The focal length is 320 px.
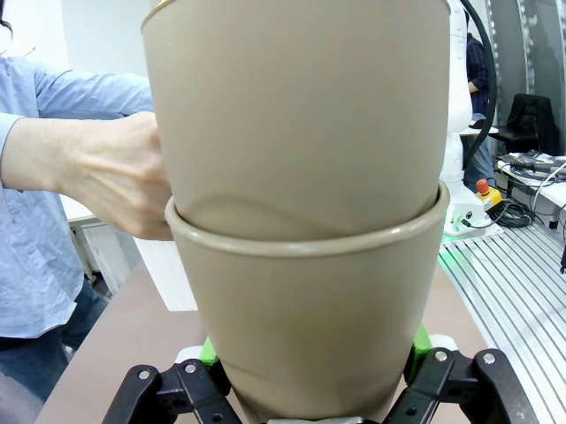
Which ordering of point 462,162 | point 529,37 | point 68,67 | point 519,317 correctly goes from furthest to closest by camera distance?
point 529,37, point 68,67, point 462,162, point 519,317

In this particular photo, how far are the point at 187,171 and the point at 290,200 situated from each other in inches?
0.91

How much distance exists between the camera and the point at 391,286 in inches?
2.69

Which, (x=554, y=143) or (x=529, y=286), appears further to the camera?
(x=554, y=143)

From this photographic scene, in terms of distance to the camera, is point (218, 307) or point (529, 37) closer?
point (218, 307)

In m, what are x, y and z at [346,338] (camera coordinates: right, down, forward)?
(0.015, 0.029, 0.072)

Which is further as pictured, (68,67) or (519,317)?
(68,67)

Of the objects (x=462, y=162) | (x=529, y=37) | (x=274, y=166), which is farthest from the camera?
(x=529, y=37)

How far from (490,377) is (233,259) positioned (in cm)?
8.1

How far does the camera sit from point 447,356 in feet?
0.288

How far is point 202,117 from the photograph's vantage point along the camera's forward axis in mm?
58

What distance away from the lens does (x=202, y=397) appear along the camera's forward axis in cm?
8.0

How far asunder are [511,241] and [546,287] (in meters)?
0.213

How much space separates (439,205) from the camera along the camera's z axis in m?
0.070

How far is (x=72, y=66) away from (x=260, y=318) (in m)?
2.158

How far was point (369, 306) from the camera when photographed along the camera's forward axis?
0.069m

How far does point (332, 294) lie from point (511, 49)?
154.35 inches

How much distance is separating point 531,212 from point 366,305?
1.079 meters

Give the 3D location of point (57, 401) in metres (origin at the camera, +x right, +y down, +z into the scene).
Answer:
(-0.322, 0.261, 0.319)

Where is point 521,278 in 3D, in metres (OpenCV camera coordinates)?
(0.554, 0.142, 0.595)

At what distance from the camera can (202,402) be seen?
3.08 inches

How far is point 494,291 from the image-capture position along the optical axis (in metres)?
0.586

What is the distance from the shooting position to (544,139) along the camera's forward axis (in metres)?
1.860
